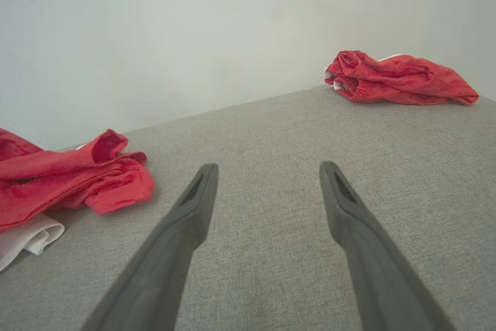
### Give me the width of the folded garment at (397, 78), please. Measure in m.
0.062 meters

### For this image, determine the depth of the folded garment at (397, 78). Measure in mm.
319 millimeters

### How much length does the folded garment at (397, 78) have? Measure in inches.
7.8 inches

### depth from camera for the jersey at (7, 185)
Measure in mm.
233 millimeters

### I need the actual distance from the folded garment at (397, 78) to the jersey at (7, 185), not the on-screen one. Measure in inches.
17.3 inches

